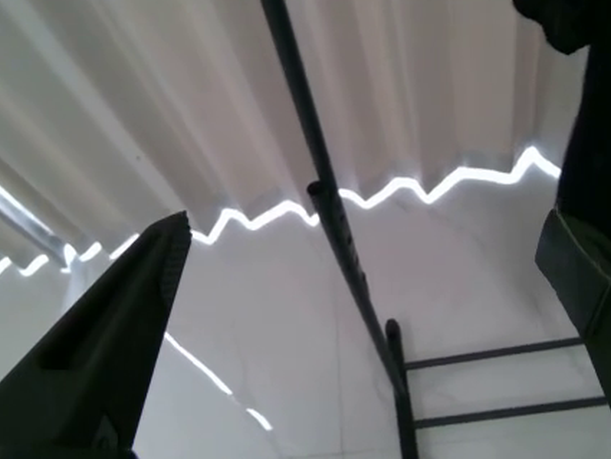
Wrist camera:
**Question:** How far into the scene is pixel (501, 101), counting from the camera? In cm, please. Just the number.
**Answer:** 122.9

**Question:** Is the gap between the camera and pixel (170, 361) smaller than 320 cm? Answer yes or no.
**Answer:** yes

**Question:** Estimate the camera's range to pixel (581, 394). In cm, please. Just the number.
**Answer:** 102.4

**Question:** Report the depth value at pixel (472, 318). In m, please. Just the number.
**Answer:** 1.204

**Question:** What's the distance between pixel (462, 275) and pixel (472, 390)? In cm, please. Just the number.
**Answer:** 31.9

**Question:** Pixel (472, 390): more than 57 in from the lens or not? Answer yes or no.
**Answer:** no

